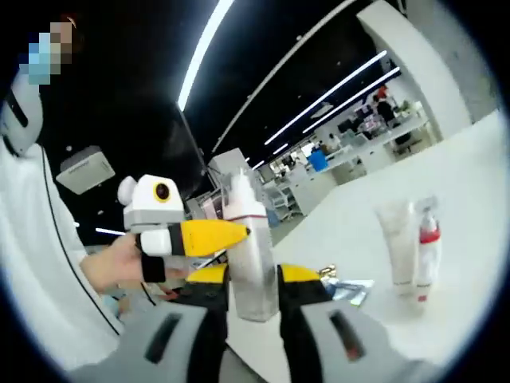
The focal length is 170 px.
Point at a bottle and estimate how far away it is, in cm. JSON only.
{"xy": [252, 269], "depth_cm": 10.5}
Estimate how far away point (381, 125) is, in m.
3.11
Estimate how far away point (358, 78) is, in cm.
357.8
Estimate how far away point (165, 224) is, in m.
0.18
